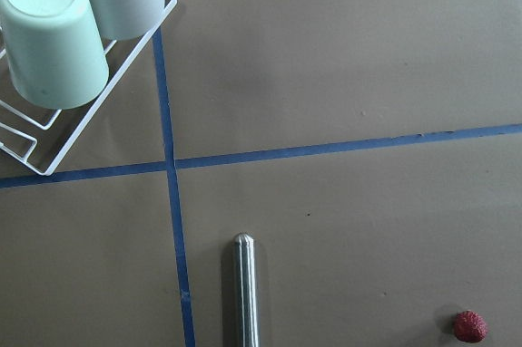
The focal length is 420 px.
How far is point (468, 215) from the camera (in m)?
0.45
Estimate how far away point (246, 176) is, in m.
0.43
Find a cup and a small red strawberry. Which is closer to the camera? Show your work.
Cup: pixel (59, 67), depth: about 30.6 cm
Small red strawberry: pixel (470, 328), depth: about 41.8 cm
Comparison: 30.6 < 41.8
Answer: cup
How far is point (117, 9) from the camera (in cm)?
32.0
